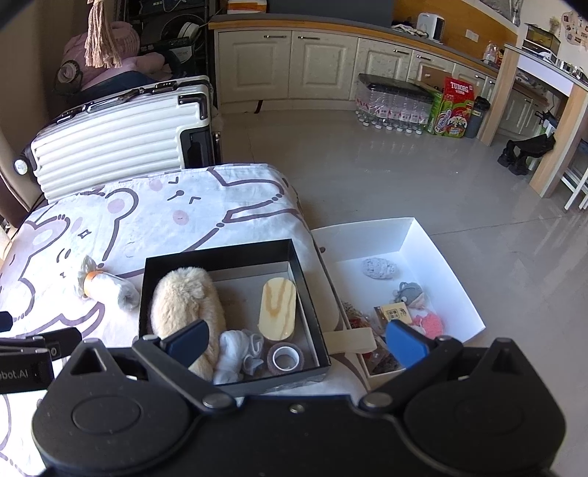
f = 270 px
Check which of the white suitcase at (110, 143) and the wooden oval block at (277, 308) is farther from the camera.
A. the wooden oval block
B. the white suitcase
B
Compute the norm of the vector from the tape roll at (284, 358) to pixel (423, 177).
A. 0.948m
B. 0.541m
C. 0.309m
A
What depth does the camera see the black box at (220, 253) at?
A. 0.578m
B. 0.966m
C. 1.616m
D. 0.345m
D
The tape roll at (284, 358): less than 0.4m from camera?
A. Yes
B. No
A
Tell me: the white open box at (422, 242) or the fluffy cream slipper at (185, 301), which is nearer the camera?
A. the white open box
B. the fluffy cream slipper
B
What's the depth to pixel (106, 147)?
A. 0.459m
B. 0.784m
A
